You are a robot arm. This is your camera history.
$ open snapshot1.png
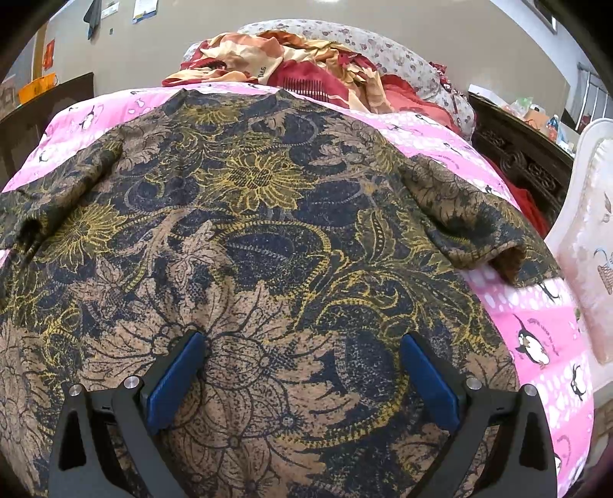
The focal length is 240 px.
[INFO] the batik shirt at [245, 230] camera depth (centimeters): 15.2
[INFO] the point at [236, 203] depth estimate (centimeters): 16.6
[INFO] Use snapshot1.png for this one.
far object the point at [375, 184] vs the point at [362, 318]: point at [375, 184]
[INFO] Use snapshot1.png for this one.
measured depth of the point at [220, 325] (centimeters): 10.8
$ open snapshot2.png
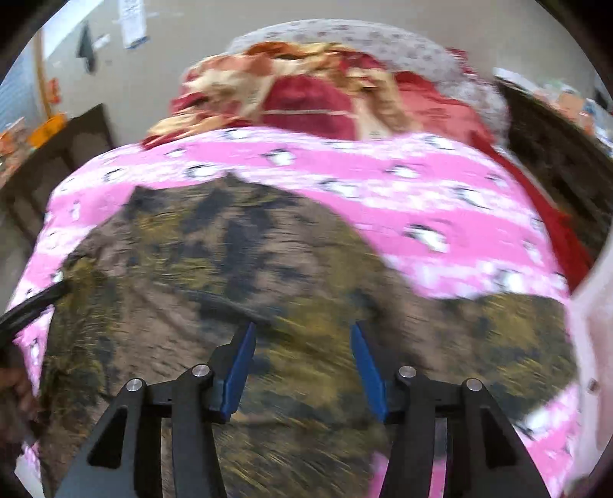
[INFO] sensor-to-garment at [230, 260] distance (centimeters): 20.7
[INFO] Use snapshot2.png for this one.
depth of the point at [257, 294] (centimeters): 19.4
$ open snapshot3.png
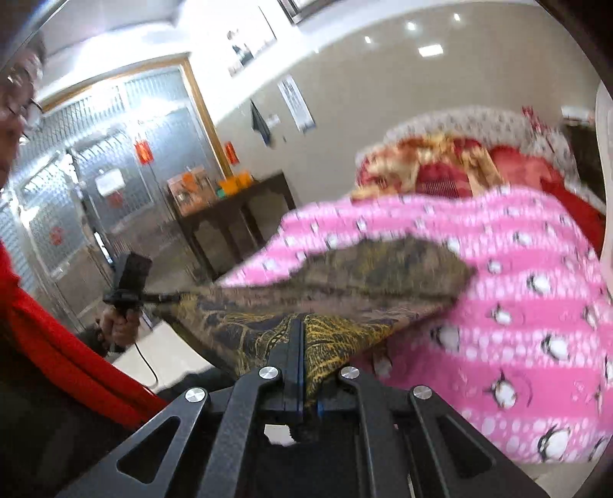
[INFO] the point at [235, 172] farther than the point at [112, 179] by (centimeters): 94.2
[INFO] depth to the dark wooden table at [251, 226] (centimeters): 283.7
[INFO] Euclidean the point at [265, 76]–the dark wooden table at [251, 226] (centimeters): 176.0
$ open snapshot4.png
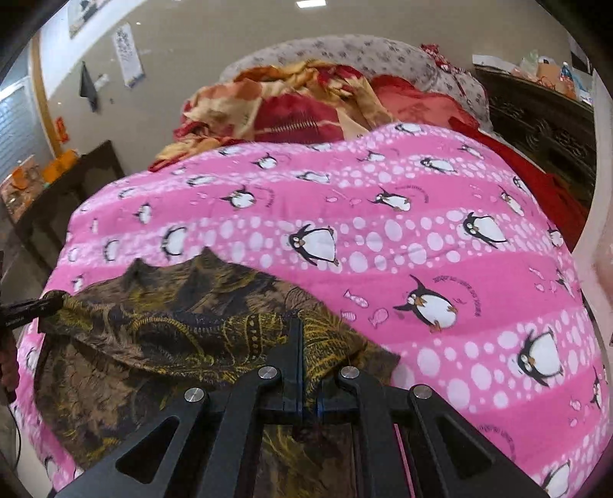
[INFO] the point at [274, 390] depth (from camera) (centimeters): 7.5
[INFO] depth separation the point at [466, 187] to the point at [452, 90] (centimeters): 33.3
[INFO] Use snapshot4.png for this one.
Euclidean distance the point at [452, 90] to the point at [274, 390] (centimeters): 102.2
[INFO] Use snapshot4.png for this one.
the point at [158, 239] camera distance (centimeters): 29.1
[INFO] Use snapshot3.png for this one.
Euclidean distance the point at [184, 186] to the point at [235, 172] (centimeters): 67.9
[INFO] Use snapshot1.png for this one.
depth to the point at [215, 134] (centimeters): 21.2
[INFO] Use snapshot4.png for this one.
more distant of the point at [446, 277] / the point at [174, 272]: point at [174, 272]
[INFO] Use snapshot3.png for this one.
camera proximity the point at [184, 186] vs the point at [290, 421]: point at [290, 421]
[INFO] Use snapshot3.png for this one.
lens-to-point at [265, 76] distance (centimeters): 163.0
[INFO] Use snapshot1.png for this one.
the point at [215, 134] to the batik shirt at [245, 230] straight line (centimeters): 14.1
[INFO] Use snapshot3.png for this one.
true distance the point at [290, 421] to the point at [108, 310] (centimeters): 47.5
